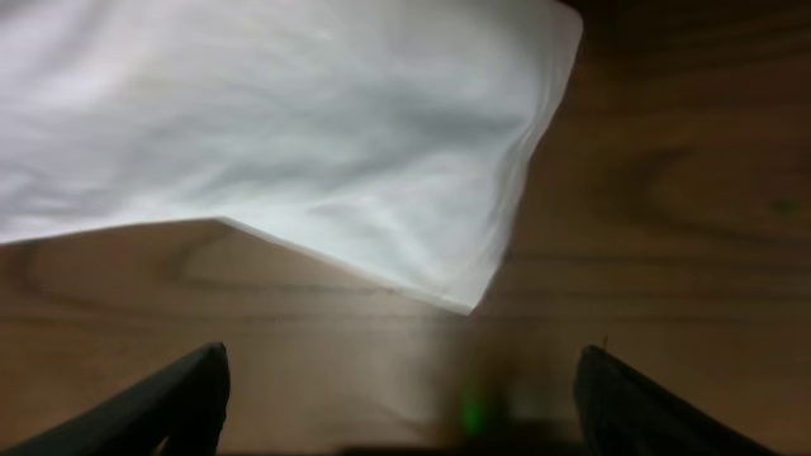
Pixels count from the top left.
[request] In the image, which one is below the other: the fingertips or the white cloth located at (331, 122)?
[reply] the fingertips
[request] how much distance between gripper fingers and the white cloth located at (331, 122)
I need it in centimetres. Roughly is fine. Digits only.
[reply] 12
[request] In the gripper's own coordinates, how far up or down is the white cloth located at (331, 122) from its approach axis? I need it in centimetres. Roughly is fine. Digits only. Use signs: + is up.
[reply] 4
